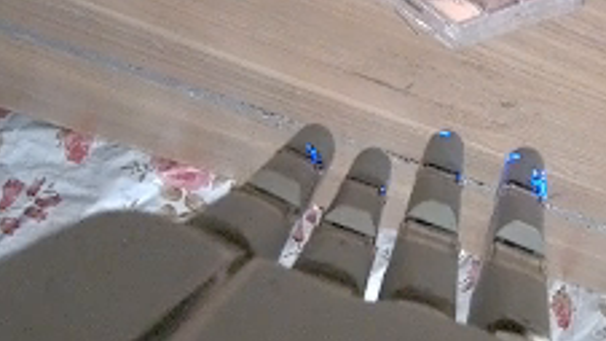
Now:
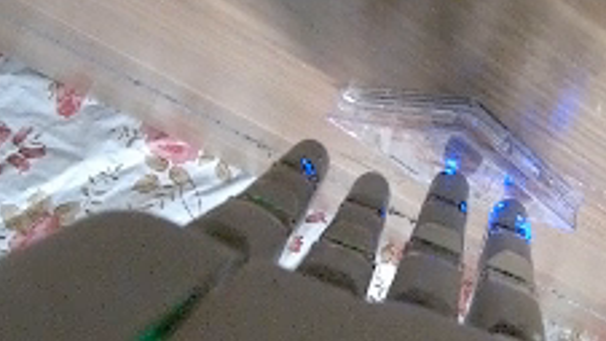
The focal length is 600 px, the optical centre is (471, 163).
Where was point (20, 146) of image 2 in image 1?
[35, 197]
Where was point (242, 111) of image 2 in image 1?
[241, 55]
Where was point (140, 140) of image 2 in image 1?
[152, 173]
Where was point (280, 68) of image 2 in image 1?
out of view
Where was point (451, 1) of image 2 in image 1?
out of view
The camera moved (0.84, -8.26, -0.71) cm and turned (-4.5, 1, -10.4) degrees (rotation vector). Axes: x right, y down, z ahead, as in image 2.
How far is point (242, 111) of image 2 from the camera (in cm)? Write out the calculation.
Same point in image 1: (241, 55)
Lens distortion: small, but non-square pixels can throw off triangulation
Depth ≈ 35.3 cm
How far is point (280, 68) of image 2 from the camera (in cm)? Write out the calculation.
Same point in image 1: out of view, so can't triangulate
Depth ≈ 23.5 cm
